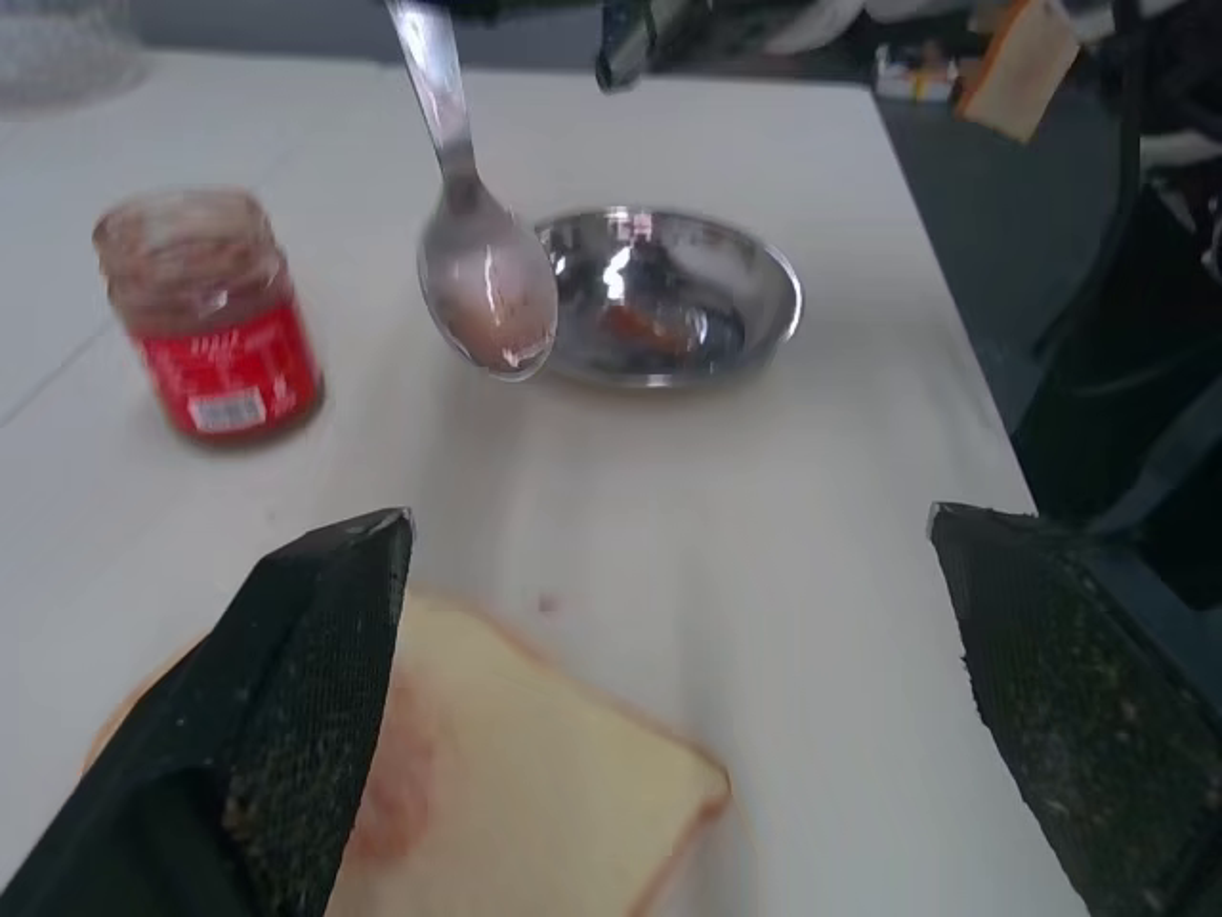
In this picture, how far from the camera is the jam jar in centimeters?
23.9 centimeters.
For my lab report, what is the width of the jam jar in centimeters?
5.4 centimeters.
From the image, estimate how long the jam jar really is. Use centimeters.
9.0 centimeters.
